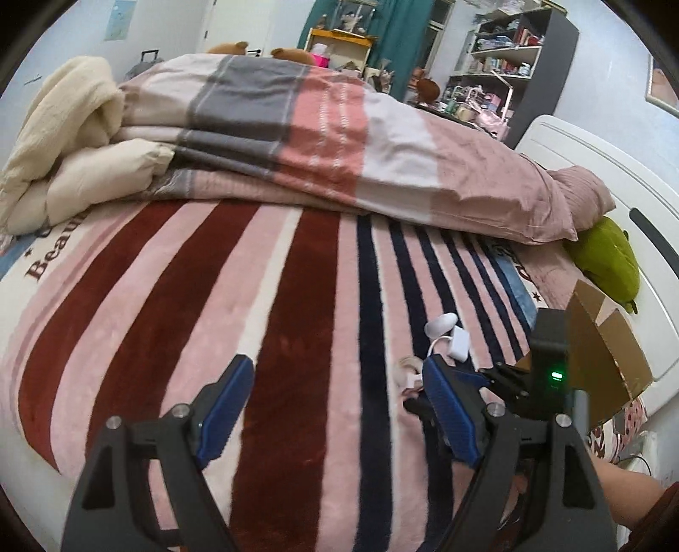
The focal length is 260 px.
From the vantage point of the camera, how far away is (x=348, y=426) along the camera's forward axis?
217 mm

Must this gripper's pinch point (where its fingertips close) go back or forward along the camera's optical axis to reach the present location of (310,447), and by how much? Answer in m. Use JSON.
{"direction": "forward", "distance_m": 0.063}

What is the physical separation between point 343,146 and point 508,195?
0.38 metres

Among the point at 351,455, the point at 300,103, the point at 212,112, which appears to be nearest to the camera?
the point at 351,455

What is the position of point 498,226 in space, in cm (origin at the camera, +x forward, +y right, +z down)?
(51.3, 37.4, -14.1)

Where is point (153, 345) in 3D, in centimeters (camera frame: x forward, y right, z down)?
(20.9, -18.6, 5.8)

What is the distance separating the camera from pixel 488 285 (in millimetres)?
469

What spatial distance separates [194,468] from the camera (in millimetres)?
49

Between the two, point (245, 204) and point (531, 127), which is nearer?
point (245, 204)

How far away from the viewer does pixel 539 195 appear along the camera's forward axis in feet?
1.57

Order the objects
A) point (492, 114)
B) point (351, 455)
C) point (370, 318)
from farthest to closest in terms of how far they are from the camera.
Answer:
point (492, 114)
point (370, 318)
point (351, 455)

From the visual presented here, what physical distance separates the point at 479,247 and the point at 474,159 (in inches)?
8.74

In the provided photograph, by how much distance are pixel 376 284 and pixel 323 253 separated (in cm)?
9.2

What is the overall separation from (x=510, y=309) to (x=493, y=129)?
1403mm

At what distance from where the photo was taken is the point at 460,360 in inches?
12.12

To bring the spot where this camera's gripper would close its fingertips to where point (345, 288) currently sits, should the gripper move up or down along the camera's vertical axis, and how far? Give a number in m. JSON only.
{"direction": "up", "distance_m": 0.033}

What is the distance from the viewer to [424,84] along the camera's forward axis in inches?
65.83

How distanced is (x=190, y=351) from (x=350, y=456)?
17.9 cm

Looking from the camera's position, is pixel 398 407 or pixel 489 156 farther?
pixel 489 156

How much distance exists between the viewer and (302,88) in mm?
437

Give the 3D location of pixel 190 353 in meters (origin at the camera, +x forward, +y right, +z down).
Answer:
(0.219, -0.144, 0.065)

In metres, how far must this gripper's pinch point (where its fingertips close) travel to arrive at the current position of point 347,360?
0.15

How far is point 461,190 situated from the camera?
0.47 m

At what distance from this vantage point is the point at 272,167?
1.357ft

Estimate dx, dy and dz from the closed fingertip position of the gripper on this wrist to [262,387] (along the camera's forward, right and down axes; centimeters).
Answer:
(9.0, -7.0, 5.8)

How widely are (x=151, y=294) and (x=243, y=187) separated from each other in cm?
25.5

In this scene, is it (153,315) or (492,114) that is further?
(492,114)
